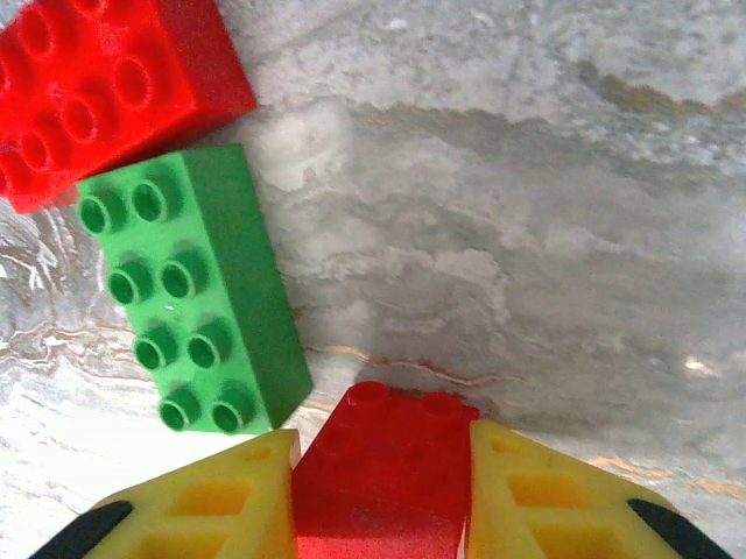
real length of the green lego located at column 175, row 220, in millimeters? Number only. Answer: 60
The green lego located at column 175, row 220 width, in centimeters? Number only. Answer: 3.5
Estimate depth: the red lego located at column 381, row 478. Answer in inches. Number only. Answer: 3.2
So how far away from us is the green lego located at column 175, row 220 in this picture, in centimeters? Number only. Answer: 9.1
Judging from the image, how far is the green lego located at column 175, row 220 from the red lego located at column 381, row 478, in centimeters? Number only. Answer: 6.4
